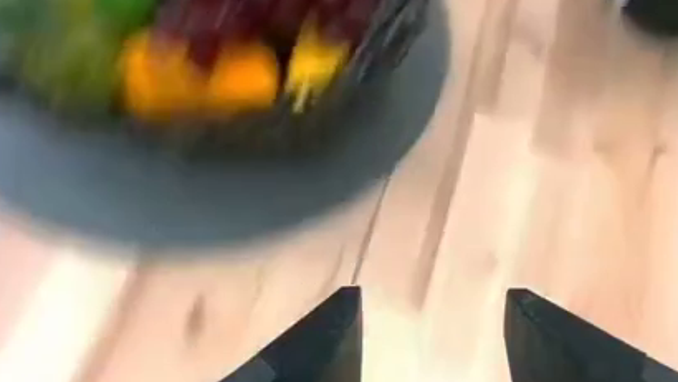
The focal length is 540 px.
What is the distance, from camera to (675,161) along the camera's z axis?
357 millimetres

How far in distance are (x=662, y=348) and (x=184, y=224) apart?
298 mm

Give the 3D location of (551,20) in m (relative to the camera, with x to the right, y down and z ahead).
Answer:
(0.167, -0.134, 0.412)

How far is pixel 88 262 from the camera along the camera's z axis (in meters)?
0.323

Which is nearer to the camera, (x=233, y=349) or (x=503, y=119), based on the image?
(x=233, y=349)

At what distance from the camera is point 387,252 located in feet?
1.071

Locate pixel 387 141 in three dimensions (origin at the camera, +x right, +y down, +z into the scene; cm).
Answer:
(3.4, -3.3, 36.2)

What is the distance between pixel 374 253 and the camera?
0.326 meters

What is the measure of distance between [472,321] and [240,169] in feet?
0.568

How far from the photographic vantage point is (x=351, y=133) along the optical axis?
364 millimetres

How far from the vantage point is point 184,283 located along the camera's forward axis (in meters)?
0.317

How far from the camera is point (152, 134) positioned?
1.148ft

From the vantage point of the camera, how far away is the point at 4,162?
35.1cm

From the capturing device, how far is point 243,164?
353mm

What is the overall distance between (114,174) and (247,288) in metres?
0.114

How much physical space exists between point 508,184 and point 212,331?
0.206m

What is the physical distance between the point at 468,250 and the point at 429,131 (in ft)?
0.293

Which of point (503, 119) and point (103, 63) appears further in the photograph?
point (503, 119)

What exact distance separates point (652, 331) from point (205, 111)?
0.971 ft

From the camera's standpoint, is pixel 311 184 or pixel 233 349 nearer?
pixel 233 349

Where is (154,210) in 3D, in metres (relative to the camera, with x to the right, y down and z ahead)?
(-0.112, 0.013, 0.338)
